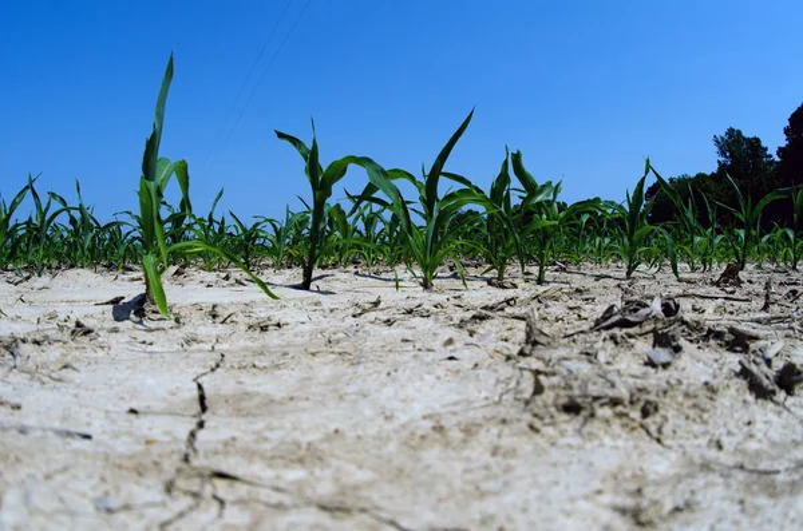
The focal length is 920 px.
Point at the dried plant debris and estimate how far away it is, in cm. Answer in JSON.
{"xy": [636, 313], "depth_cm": 78.8}
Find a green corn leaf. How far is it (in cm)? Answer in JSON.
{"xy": [157, 127], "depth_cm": 92.9}
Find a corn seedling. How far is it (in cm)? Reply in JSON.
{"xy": [154, 205], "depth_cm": 91.7}
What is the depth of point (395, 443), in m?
0.592
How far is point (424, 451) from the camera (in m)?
0.583
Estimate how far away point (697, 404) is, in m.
0.631
